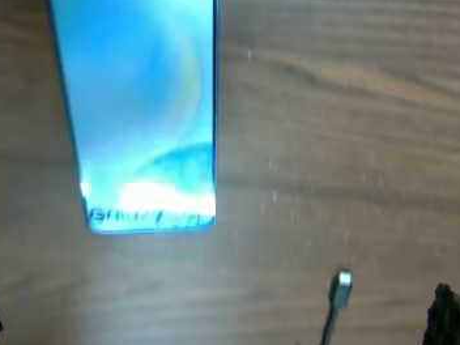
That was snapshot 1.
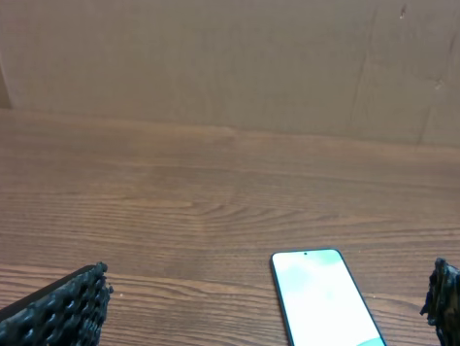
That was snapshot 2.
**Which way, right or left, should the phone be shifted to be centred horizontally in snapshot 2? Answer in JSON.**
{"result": "left"}

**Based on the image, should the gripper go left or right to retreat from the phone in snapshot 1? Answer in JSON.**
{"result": "right"}

